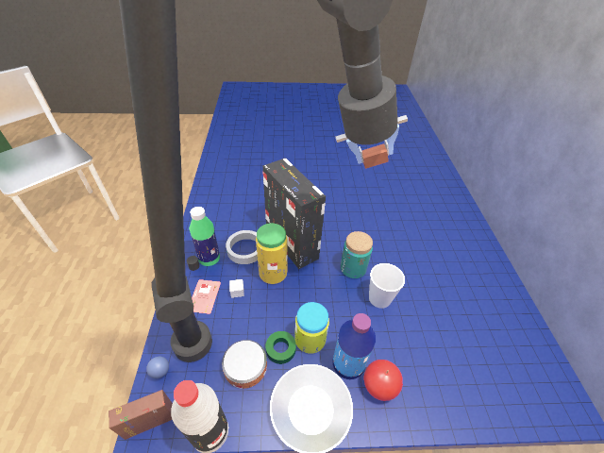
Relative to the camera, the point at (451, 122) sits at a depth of 119.9 centimeters.
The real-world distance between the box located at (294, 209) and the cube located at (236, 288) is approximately 22.4 centimeters.
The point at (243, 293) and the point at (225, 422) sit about 27.6 centimeters from each other.
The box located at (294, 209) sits 73.0 centimeters from the camera.
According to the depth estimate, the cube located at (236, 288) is 76.9 centimeters from the camera.
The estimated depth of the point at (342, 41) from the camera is 39.3 centimeters.
